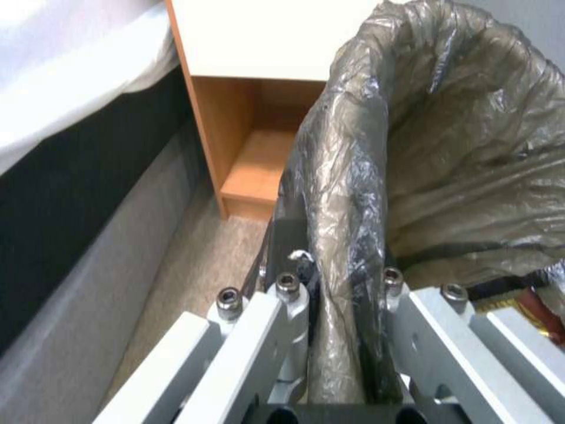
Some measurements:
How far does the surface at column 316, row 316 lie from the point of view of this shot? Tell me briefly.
About 4.2 inches.
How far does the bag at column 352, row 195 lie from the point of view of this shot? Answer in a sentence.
Its depth is about 4.5 inches.
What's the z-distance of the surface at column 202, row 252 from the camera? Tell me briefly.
Estimated at 25.7 inches.
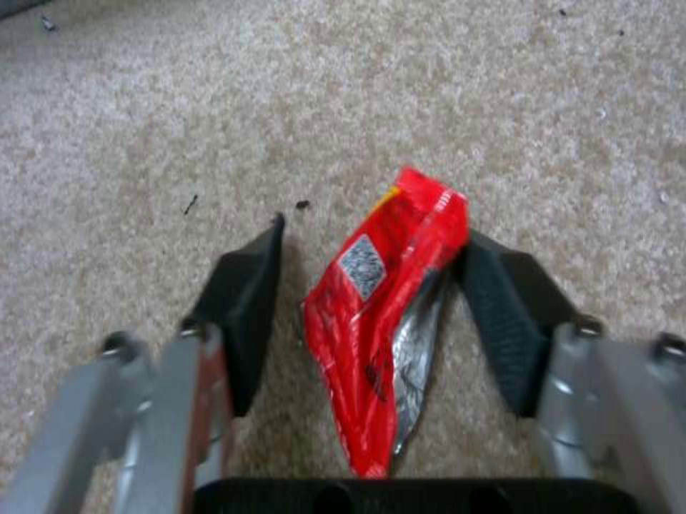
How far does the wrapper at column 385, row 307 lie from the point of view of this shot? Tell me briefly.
About 4.1 inches.
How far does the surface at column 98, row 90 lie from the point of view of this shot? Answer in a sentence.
Its depth is about 7.7 inches.
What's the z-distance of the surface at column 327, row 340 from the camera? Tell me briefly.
Estimated at 4.1 inches.
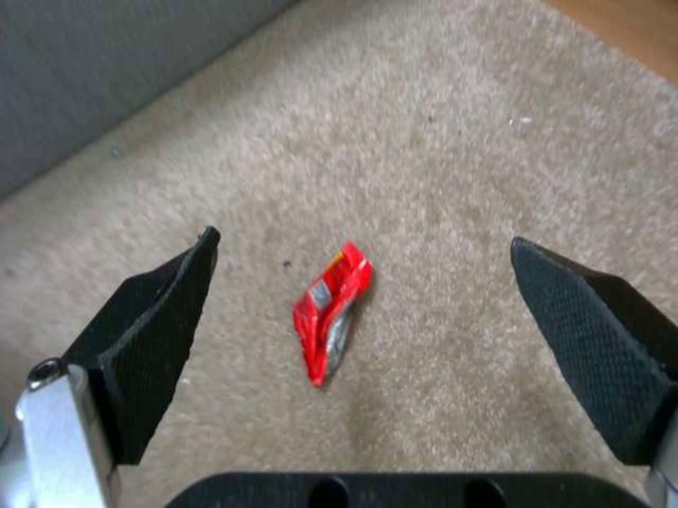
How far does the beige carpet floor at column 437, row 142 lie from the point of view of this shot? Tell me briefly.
About 11.5 inches.
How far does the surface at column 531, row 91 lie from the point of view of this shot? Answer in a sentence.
Its depth is about 11.7 inches.
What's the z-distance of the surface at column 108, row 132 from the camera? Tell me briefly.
Estimated at 14.7 inches.
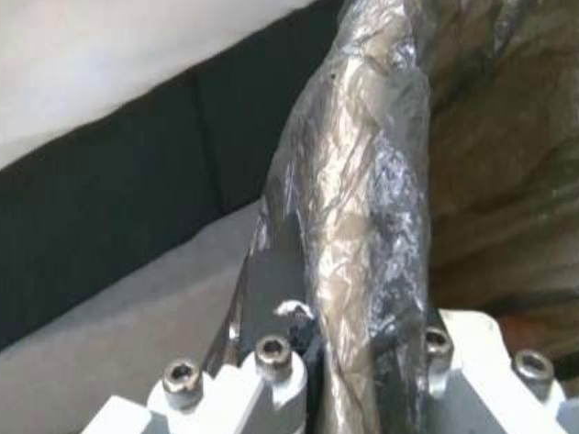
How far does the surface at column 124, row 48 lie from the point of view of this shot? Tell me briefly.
About 10.1 inches.
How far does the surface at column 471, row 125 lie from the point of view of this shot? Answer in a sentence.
Its depth is about 8.0 inches.
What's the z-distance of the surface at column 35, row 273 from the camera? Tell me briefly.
Estimated at 12.3 inches.
